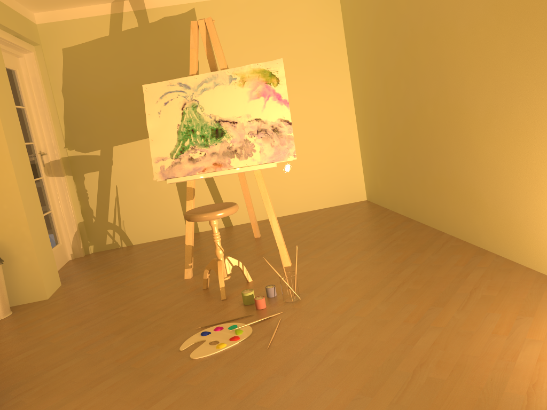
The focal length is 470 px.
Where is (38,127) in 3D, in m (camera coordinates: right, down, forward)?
(-2.26, -0.74, 4.55)

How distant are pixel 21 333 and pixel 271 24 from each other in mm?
3606

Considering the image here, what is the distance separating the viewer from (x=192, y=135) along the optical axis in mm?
3414

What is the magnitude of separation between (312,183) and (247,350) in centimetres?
312

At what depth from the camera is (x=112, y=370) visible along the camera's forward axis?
7.37 feet

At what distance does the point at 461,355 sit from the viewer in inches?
73.7

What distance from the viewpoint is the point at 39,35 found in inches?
179

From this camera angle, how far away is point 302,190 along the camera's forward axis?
16.9ft

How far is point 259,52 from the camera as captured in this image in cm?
486

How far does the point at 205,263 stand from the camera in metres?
3.79

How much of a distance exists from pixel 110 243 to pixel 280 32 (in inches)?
110

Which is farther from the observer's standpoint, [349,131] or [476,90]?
[349,131]

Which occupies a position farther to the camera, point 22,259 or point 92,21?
point 92,21

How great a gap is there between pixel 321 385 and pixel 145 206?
3.53 metres

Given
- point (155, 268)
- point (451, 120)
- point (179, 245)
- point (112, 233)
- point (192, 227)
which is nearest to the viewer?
point (451, 120)

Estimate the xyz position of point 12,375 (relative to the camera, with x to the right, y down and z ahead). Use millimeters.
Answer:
(-1309, 853, 2376)

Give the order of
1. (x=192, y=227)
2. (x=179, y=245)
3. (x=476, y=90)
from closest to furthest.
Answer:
(x=476, y=90), (x=192, y=227), (x=179, y=245)

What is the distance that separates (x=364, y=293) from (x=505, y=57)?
1.46 m

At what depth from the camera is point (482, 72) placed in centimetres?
271

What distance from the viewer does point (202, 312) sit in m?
2.78

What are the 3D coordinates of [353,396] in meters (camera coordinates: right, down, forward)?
(0.29, 0.70, 1.72)

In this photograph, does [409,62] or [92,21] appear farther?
[92,21]

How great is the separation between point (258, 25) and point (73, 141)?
7.21 ft
